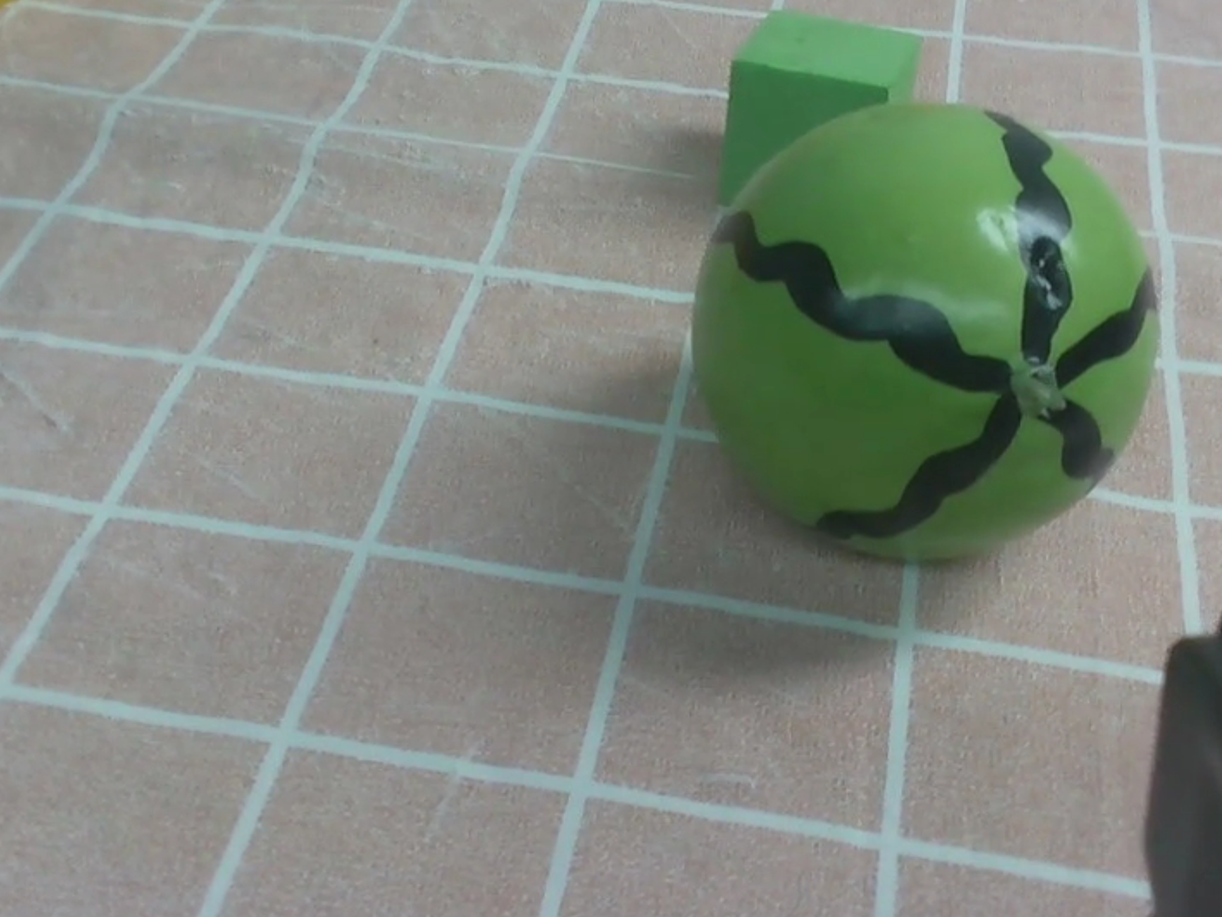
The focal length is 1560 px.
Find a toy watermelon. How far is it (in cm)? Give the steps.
Location: (928, 324)
Edges: (715, 233), (1134, 424)
Span in pixels = √((1134 - 715)² + (424 - 233)²) = 460 px
True span ≈ 7.1 cm
Depth = focal length · true span / span in pixels = 1560 · 7.1 / 460 = 24.1 cm
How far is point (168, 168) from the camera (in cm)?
35.8
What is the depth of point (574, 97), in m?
0.380
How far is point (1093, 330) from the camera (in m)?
0.230
